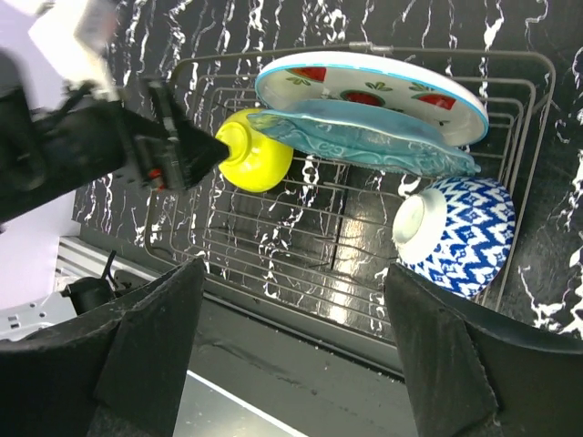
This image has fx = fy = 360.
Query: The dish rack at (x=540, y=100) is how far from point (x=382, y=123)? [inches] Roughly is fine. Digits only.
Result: 9
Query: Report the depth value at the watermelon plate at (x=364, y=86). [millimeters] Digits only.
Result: 291
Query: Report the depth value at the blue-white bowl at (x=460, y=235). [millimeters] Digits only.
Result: 272
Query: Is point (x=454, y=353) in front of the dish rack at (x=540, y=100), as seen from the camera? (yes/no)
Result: Yes
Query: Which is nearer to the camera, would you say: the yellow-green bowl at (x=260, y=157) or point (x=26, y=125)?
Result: point (x=26, y=125)
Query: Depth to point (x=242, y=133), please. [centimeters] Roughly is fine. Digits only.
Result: 43
